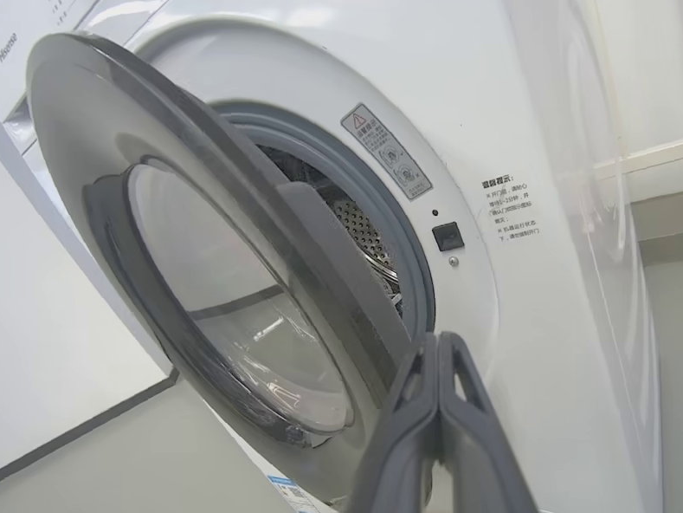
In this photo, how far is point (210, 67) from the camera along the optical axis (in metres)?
0.36

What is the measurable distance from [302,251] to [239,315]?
0.35m

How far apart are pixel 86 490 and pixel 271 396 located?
1.03 m

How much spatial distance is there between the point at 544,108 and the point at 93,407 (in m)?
1.78

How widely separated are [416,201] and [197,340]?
345 mm

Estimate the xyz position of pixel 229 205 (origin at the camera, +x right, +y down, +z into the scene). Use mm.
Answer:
(-51, -23, 209)

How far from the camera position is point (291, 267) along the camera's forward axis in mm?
194

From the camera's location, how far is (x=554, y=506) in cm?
37.7

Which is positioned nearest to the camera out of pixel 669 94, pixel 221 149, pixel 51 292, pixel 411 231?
pixel 221 149

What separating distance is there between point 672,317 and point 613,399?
558 millimetres

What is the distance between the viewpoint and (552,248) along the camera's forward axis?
0.26m

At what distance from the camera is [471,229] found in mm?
299

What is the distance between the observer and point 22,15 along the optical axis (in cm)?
43.8

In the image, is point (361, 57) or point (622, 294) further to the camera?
point (622, 294)

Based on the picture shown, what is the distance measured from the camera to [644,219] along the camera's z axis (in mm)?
860

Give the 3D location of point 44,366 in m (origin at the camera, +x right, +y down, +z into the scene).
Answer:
(-0.973, 0.365, 1.550)

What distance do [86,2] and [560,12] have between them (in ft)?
1.26

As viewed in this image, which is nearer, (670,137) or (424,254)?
(424,254)

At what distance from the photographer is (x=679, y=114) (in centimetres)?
76.3

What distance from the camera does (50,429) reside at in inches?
63.27

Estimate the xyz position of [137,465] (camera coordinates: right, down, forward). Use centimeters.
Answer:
(-54.1, 56.0, 120.3)

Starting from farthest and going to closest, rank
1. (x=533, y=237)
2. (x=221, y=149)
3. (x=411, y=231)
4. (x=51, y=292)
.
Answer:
(x=51, y=292) → (x=411, y=231) → (x=533, y=237) → (x=221, y=149)

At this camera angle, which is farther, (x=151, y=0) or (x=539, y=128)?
(x=151, y=0)
